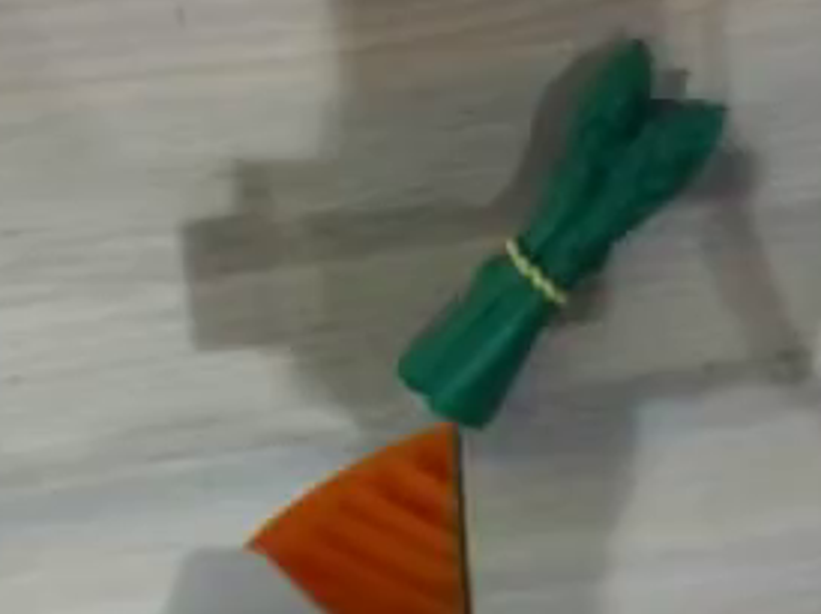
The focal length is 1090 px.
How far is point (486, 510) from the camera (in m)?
0.307
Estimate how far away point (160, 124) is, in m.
0.242
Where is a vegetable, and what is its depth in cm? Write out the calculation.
Position in the image: (561, 238)
Edge pixels: (423, 397), (664, 99)
Span in the image = √((664 − 423)² + (397 − 99)²) = 383 px
Actual span ≈ 8.7 cm
Depth = focal length × actual span / span in the image = 1090 × 8.7 / 383 = 24.8 cm
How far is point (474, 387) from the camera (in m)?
0.260
